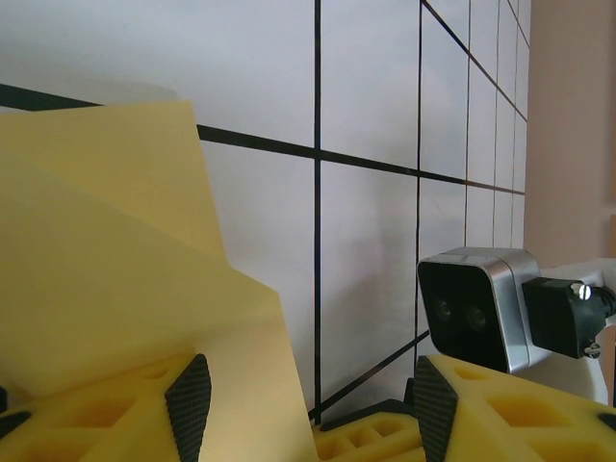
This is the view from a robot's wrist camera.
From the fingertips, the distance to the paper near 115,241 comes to 5.4 cm.
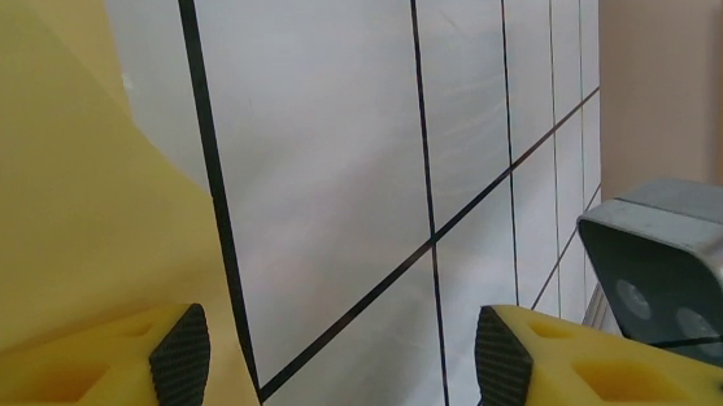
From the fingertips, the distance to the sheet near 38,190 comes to 5.6 cm.
